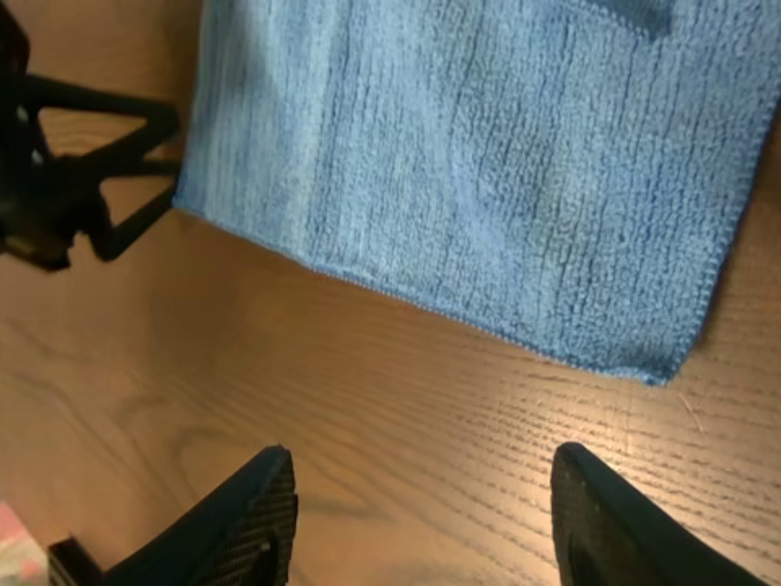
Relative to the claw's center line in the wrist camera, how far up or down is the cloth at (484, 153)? Estimate: 3.7cm up.
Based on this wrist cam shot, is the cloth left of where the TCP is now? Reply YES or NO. NO
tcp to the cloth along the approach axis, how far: 12.3cm forward.
